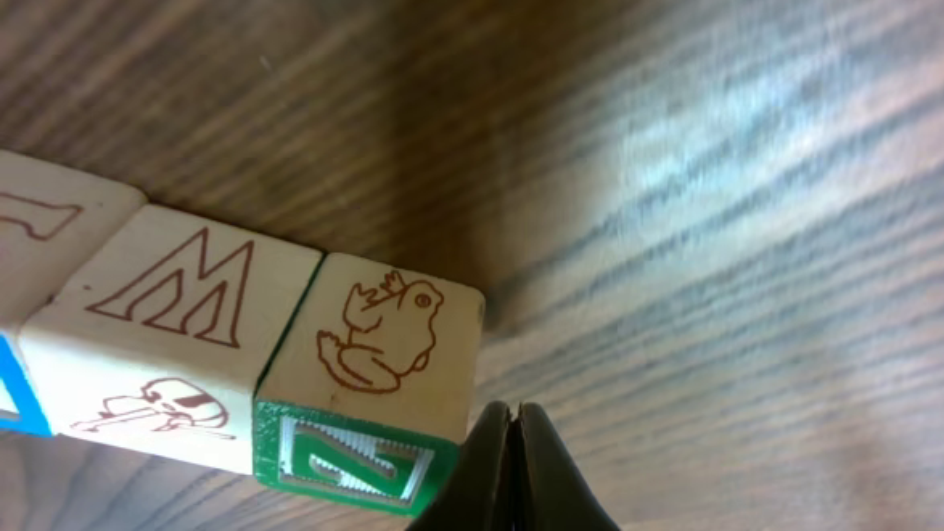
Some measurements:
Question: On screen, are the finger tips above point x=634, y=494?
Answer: yes

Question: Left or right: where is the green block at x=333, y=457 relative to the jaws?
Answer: left

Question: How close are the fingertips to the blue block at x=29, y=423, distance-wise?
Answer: 79 mm

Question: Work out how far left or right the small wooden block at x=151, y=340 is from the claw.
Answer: left by 52 mm

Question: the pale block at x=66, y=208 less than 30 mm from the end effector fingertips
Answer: no

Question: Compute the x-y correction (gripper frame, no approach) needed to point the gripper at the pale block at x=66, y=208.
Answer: left by 72 mm; up by 41 mm

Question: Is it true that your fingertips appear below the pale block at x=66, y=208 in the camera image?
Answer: yes

